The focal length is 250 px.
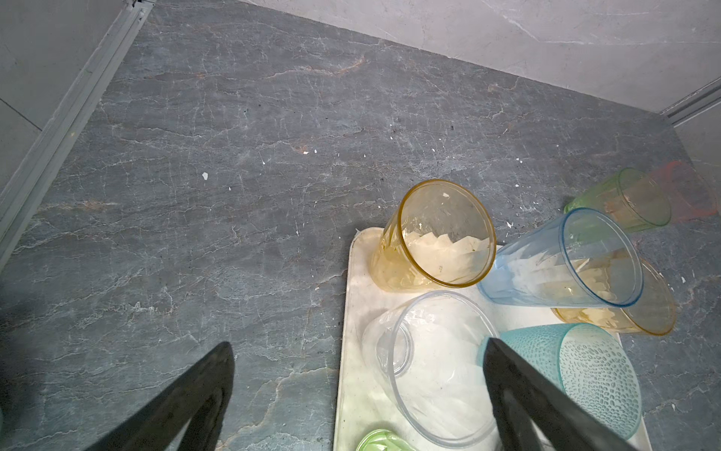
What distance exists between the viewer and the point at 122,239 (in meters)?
0.28

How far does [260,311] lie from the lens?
27.7cm

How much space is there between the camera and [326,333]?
28.3 cm

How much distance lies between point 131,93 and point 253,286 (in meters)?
0.30

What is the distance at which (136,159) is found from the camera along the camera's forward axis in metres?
0.31

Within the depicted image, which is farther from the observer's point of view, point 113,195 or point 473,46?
point 473,46

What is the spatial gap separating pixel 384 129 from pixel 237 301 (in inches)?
12.08

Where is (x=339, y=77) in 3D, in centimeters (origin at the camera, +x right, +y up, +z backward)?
(-3.4, 21.8, -42.7)

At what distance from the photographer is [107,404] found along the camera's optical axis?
0.742 ft

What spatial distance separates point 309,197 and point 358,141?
0.387ft

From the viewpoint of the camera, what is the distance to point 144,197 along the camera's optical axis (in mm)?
296

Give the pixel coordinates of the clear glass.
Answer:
(429,367)

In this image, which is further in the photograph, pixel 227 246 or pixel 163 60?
pixel 163 60

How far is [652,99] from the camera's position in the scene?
1.976 ft

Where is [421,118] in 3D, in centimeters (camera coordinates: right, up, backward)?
(10.5, 15.5, -43.3)

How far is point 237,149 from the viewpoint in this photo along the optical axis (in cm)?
34.2

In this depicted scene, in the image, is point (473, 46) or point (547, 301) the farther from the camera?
point (473, 46)

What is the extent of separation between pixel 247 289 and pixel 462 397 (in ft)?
0.75
